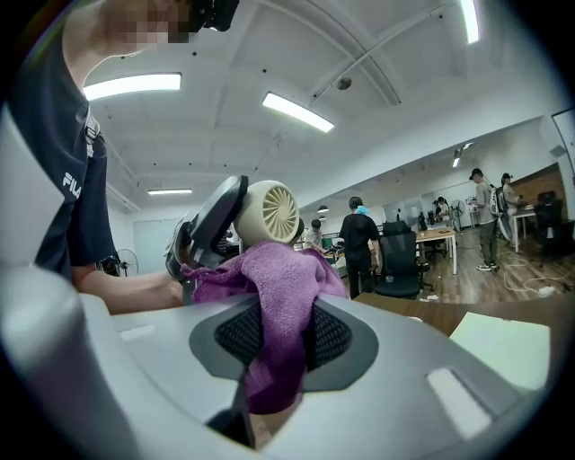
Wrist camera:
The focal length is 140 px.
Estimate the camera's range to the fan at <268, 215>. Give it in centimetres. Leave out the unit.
13.0

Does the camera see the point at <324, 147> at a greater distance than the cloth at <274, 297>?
yes

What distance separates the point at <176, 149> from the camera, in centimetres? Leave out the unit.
265.9

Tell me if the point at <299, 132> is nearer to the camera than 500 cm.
yes

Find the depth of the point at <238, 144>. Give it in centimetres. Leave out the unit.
317.6

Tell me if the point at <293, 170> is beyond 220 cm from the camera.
yes

